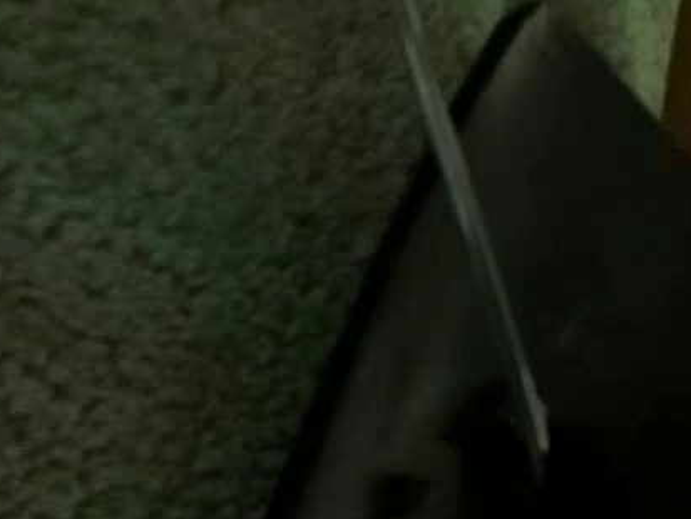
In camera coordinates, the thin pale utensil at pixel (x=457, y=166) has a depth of 0.164 metres.
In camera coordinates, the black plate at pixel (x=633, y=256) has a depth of 0.194 metres.
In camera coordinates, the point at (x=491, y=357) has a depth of 0.183 metres.
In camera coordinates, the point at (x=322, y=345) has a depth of 0.179 metres.
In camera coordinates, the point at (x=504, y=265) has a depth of 0.177 metres.
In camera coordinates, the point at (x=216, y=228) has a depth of 0.166 metres.
